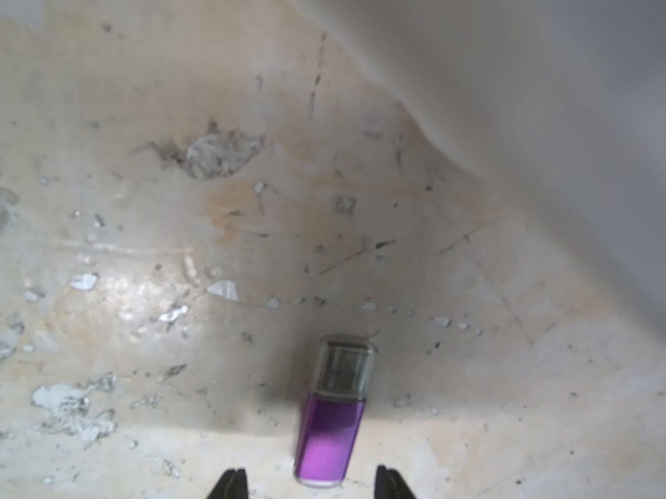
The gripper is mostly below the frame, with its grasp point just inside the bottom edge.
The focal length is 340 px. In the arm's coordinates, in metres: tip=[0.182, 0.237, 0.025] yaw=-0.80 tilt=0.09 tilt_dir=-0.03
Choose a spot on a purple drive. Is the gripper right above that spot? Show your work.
Purple drive: pixel (338, 393)
Where the gripper would land: (298, 455)
Error right in the picture ≈ 0.011 m
Error up in the picture ≈ 0.023 m
Picture right, in the arm's axes = (cos(yaw), sin(yaw)) = (cos(-0.80), sin(-0.80)) = (0.697, -0.717)
Picture up, in the arm's axes = (-sin(yaw), cos(yaw)) = (0.717, 0.697)
Move = error right · picture right + error up · picture up = 0.011 · (0.697, -0.717) + 0.023 · (0.717, 0.697) = (0.024, 0.008) m
New position = tip + move = (0.182, 0.237) + (0.024, 0.008) = (0.206, 0.245) m
Length of the move = √(0.024² + 0.008²) = 0.025 m
Lined up (within 0.02 m)? 0.025 ≥ 0.02, so no
